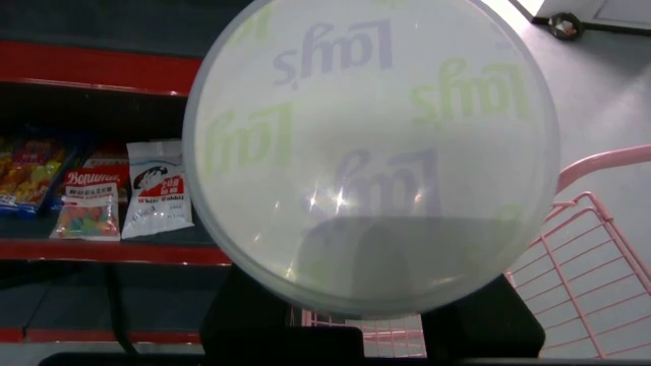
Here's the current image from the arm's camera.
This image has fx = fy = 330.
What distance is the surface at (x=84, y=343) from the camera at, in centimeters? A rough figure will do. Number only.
95
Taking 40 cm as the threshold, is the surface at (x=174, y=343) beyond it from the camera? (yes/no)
Yes.
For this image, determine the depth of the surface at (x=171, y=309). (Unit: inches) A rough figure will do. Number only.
38
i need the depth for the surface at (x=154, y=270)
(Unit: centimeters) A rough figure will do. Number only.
102
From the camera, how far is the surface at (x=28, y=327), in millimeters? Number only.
923
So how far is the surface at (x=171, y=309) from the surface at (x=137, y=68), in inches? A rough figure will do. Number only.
32
